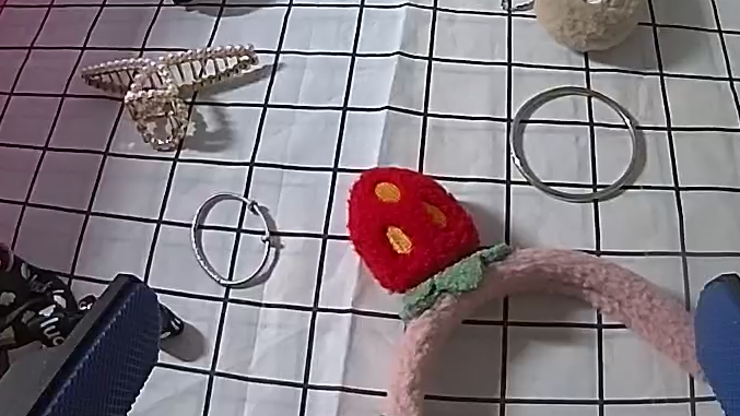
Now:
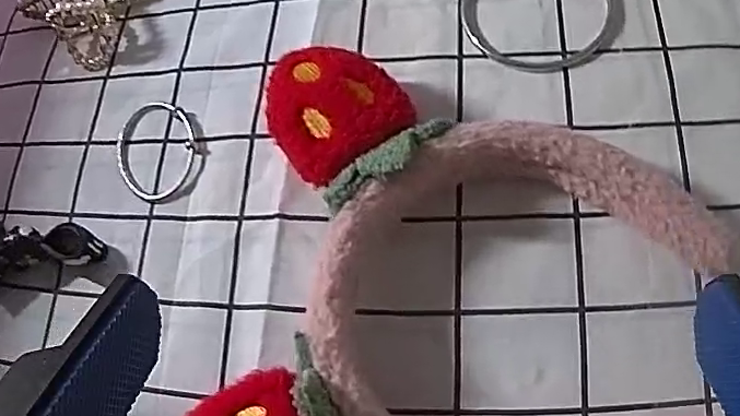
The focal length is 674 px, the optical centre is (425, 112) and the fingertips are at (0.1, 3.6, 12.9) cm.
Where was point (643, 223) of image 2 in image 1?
[654, 337]
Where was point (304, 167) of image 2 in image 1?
[385, 276]
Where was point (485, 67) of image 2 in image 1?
[529, 193]
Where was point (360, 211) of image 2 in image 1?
[436, 319]
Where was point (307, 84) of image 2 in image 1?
[389, 204]
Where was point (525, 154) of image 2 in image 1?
[567, 277]
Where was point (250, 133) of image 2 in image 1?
[323, 233]
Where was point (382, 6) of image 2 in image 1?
[439, 126]
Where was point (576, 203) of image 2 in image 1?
[600, 316]
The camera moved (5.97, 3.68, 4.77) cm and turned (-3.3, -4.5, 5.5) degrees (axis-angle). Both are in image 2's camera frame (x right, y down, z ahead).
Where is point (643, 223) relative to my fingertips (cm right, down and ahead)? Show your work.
Match in image 1: (654, 337)
Lens distortion: too large to triangulate
Estimated depth ≈ 25.1 cm
Right of the camera ≈ 8.5 cm
Down from the camera ≈ 4.3 cm
From the fingertips = (right, down, depth) - fingertips = (8.5, 4.3, 25.1) - (0.1, 3.6, 12.9) = (8.4, 0.7, 12.2) cm
Between the fingers? no
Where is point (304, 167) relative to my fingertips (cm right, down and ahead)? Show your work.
Match in image 1: (385, 276)
Lens distortion: small
With the camera's turn undone = (385, 276) rotated by (3.3, 4.5, -5.5) degrees = (452, 236)
Shift in x = 452 - 304 = 148 px
Pixels from centre = 452 - 425 = 27 px
Depth = (focal length · move right - pixels from centre · move ahead) / shift = (674 · 5.97 - 27 · 4.77) / 148 = (4023.78 - 128.79) / 148 = 3894.99 / 148 = 26.3 cm
Right of the camera = (x - centre x) · depth / focal length = (304 - 425) · 26.3 / 674 = -4.7 cm
Down from the camera = (y - centre y) · depth / focal length = (167 - 112) · 26.3 / 674 = 2.1 cm
From the fingertips = (right, down, depth) - fingertips = (-4.7, 2.1, 26.3) - (0.1, 3.6, 12.9) = (-4.8, -1.5, 13.4) cm
Between the fingers? no
